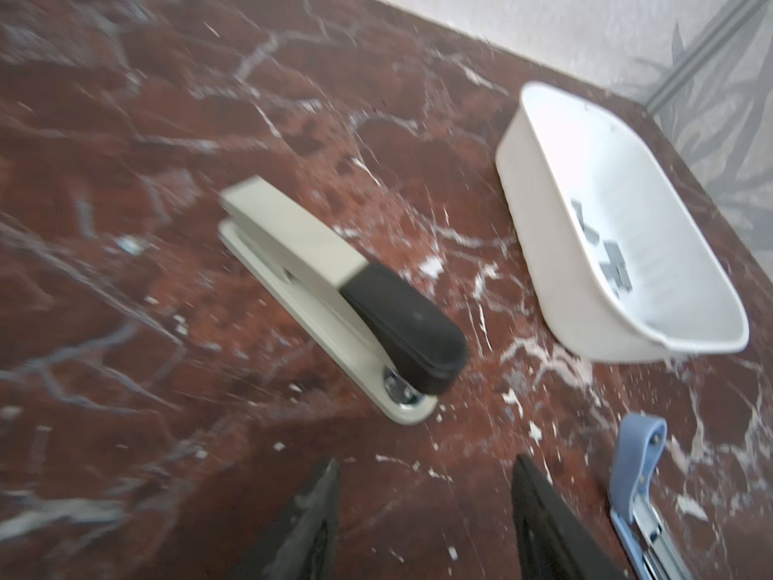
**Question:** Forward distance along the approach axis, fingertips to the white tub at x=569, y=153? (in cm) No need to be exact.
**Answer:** about 33 cm

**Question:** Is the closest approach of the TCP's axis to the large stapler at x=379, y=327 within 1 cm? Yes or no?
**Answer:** no

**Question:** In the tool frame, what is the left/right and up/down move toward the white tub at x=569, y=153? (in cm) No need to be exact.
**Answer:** right: 17 cm, then up: 5 cm

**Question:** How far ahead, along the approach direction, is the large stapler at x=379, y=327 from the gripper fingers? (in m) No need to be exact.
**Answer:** about 0.06 m

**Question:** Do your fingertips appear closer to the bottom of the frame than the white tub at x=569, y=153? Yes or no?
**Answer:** yes

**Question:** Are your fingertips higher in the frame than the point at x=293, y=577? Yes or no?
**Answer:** yes

